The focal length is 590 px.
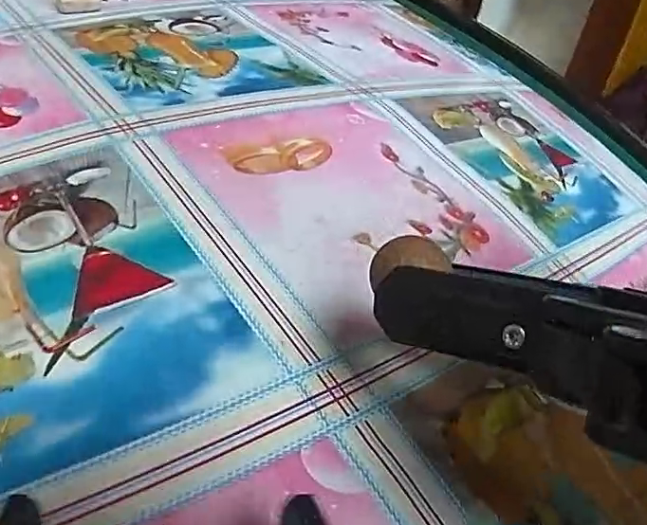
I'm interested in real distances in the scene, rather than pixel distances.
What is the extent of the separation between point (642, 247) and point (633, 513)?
7.27 inches

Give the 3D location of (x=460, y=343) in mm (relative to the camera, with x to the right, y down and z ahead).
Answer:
(31, 17, 127)

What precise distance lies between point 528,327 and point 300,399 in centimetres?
7.7

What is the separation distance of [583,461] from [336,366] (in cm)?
9.5

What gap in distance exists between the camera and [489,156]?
31.8cm

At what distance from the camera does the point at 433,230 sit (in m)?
0.248

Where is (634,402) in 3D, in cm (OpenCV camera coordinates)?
(4.7, 1.7, 7.5)

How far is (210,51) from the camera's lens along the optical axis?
1.075 ft

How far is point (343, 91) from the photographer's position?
1.061ft

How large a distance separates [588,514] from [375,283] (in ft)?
0.346

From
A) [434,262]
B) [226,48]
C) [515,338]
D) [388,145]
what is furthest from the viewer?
[226,48]

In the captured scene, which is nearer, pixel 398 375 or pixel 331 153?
pixel 398 375

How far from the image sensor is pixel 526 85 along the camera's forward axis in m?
0.438

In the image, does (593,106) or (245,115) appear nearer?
(245,115)

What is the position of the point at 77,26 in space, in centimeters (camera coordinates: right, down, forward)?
(-14.3, -15.6, 32.6)

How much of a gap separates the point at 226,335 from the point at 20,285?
0.225 ft

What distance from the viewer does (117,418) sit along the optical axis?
145 millimetres

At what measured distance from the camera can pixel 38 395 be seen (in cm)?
14.3

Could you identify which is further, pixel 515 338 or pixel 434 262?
pixel 434 262

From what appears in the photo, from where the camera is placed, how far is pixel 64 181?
20.9 cm

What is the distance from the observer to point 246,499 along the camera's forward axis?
5.47 inches

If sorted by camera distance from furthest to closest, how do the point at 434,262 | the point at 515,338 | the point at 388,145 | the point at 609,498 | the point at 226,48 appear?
the point at 226,48 → the point at 388,145 → the point at 609,498 → the point at 434,262 → the point at 515,338
